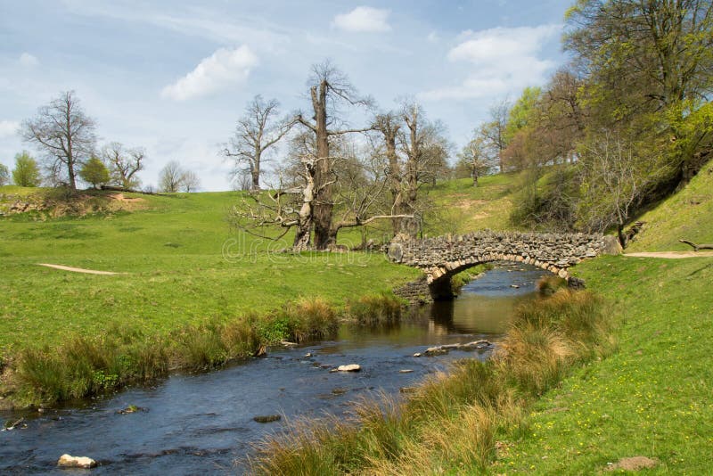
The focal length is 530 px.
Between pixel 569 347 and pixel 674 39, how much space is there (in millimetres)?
25681

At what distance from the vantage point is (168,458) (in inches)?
344

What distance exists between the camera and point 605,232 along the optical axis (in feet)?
123

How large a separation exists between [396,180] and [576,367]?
25.7m

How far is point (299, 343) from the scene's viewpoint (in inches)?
695

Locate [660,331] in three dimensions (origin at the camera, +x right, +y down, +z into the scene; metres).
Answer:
(6.14, 1.88, 10.61)

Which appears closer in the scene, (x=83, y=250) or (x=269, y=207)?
(x=269, y=207)

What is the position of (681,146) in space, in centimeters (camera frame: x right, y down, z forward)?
(1856, -522, 3005)

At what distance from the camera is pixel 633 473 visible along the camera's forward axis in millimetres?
5262

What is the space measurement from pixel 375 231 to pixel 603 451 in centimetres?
3885

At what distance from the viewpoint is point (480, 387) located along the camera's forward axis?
915 centimetres

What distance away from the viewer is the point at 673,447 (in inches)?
223

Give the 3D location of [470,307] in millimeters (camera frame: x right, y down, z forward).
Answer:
(5642, 3473, 26109)

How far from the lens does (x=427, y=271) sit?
2909 centimetres

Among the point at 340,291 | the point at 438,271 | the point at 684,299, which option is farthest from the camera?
the point at 438,271

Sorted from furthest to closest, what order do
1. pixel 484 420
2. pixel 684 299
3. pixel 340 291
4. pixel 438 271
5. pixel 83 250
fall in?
pixel 83 250 > pixel 438 271 > pixel 340 291 > pixel 684 299 > pixel 484 420

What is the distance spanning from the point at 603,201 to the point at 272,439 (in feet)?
96.1

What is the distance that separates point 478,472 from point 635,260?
17.3 meters

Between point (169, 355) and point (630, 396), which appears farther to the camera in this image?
point (169, 355)

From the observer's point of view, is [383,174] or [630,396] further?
[383,174]

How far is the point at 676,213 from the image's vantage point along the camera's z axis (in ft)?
92.4

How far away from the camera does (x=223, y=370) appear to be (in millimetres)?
14195

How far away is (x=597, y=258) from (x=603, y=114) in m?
14.8
